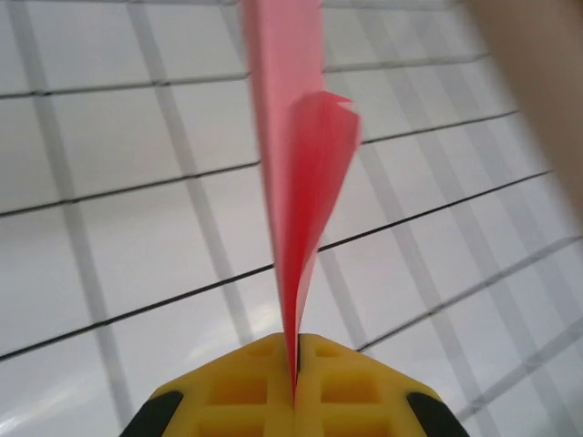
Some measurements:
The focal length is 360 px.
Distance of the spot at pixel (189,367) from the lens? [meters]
0.279 m
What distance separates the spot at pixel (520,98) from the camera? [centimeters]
56.7 cm
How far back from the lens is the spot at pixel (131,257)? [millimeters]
288 mm
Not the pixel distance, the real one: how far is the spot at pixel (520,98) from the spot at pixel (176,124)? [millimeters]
537 mm
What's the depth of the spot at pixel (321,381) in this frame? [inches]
2.6 in
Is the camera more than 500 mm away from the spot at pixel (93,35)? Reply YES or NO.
NO
